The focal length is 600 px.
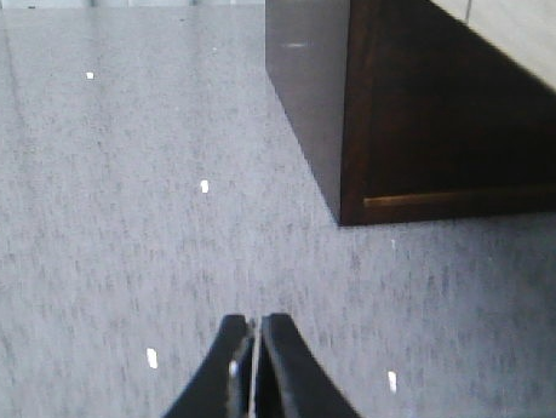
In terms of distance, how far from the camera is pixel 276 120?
0.400 m

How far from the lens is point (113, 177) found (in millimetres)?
328

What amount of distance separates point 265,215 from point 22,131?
190 mm

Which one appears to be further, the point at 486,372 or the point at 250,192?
the point at 250,192

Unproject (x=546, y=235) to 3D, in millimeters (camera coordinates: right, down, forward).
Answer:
(122, 12, 278)

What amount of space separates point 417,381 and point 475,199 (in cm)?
11.1

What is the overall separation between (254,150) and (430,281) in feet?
0.487

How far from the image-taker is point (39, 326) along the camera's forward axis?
0.736 ft

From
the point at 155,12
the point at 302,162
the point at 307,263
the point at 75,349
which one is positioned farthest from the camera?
the point at 155,12

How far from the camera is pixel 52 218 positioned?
0.290 m

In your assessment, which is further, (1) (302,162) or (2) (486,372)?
(1) (302,162)

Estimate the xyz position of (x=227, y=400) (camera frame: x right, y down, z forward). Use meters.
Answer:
(-0.007, 0.026, 0.082)

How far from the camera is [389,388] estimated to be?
0.664ft

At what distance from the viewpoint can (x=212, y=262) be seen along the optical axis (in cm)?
26.0

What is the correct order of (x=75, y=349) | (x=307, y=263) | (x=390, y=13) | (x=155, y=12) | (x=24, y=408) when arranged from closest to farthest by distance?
(x=24, y=408) < (x=75, y=349) < (x=390, y=13) < (x=307, y=263) < (x=155, y=12)

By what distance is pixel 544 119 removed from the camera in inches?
10.64

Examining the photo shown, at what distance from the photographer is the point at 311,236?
0.912 ft

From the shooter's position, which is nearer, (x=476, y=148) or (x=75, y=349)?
(x=75, y=349)

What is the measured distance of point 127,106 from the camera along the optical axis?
42.3cm

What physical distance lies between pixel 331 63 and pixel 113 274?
13.4 centimetres

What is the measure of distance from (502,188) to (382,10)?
0.349 feet

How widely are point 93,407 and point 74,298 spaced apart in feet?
0.190

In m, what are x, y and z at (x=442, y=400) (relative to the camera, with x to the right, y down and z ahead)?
(0.053, 0.062, 0.200)
